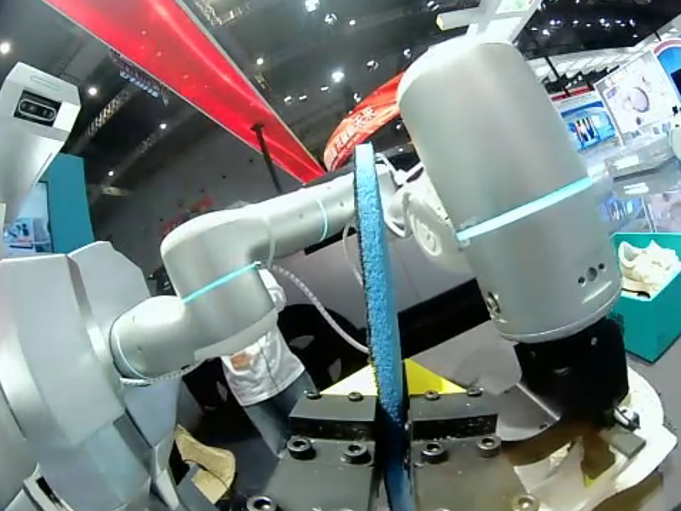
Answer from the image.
1. Between point [621, 413] and point [194, 96], how far is it (m)? Reply in plain English.
I get 6.54 m.
2. Between point [440, 351] and point [184, 59], how far is it (m)? Reply in plain English.
I get 5.79 m.
3. Between point [340, 34] and point [196, 383], how far is it (m)? Reply in plain English.
I get 6.35 m.
4. Pick the farther one: point [194, 96] or point [196, 383]. Reply in plain English.
Point [194, 96] is deeper.
5. how far away is point [184, 59] from the camera in this shot
(in m) Reply in plain English.
Somewhere near 4.00 m.
